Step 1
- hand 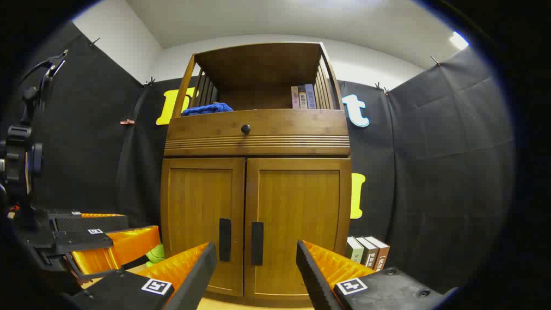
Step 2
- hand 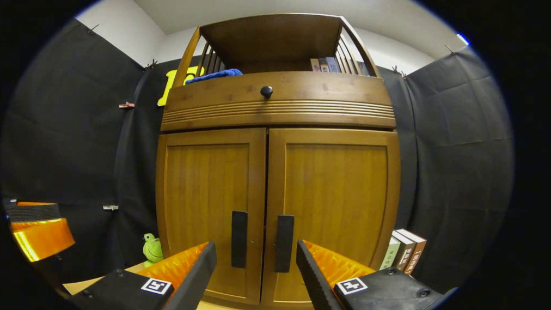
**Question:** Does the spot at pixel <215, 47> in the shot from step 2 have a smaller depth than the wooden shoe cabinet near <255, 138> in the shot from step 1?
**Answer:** No

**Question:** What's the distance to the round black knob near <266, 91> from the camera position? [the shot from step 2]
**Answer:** 34.4 centimetres

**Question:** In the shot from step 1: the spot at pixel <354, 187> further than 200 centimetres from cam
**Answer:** No

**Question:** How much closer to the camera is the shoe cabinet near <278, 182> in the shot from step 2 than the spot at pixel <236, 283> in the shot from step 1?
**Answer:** 5.9 centimetres

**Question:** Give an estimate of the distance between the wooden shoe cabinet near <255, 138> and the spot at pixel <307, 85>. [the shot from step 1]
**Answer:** 46.8 centimetres

